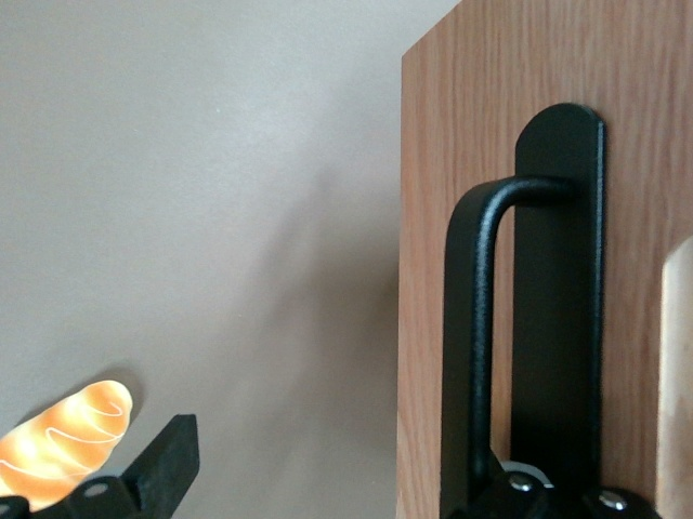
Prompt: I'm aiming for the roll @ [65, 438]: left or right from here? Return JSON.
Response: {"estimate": "left"}

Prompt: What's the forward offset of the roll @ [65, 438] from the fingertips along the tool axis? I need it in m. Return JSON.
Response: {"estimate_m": 0.105}

